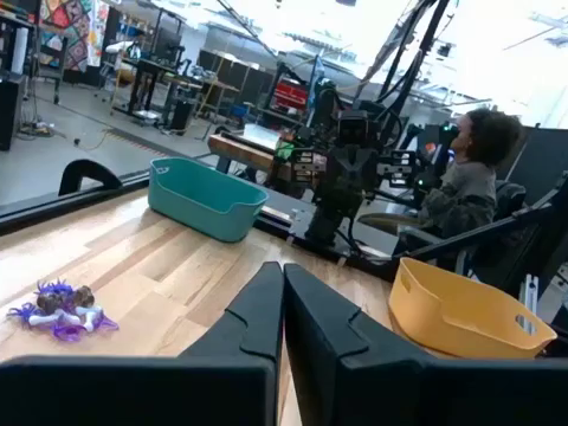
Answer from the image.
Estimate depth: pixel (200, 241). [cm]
61 centimetres
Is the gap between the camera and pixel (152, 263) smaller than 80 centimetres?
yes
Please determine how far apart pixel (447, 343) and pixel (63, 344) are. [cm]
48 centimetres
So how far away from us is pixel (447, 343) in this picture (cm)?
55 centimetres
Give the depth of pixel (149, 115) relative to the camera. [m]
5.38 metres
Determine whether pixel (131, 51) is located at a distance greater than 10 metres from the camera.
no
